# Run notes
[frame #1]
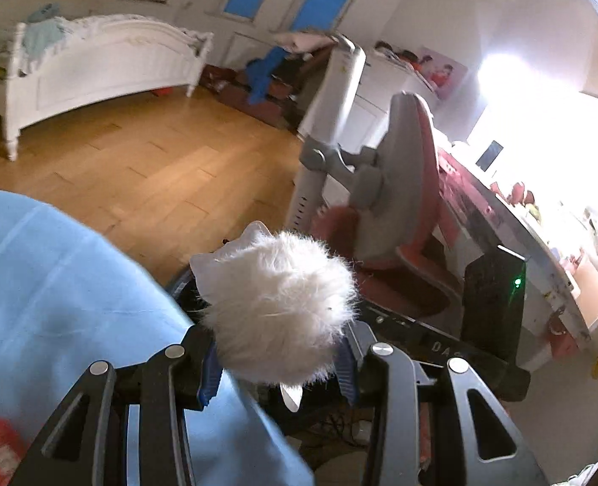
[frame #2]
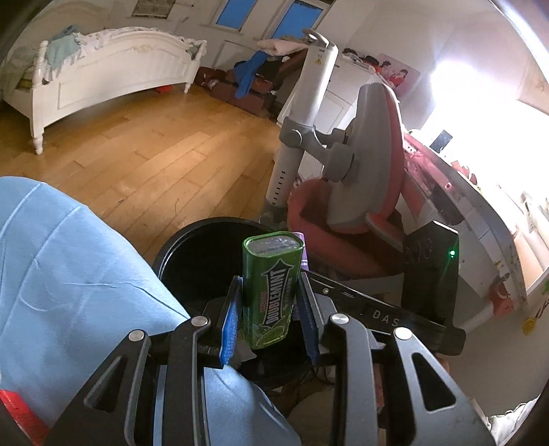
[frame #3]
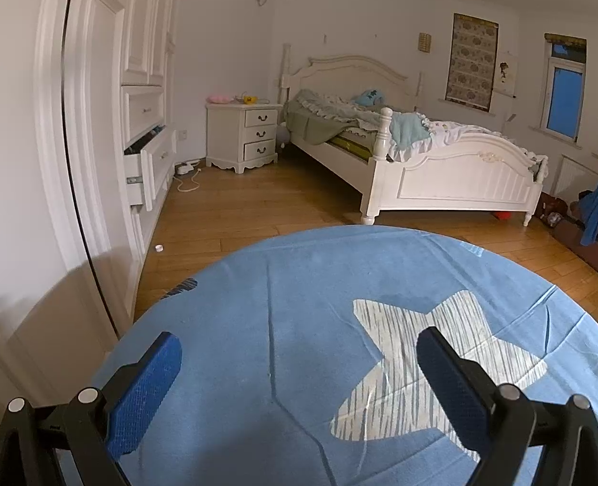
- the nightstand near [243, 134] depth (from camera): 2.32 meters
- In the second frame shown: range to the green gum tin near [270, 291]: 0.10 meters
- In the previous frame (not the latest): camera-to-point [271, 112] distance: 2.49 meters
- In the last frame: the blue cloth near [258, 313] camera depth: 0.25 meters
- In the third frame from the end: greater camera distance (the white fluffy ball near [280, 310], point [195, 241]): Point [195, 241]
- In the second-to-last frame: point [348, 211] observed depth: 0.49 meters
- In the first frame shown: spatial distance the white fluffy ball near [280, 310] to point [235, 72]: 3.42 meters
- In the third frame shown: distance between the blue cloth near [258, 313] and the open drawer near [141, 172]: 0.91 meters
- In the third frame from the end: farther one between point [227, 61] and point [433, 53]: Point [227, 61]
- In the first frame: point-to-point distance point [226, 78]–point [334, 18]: 1.53 meters
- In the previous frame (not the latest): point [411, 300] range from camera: 0.16 meters
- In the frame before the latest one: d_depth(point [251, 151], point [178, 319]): 1.45 meters
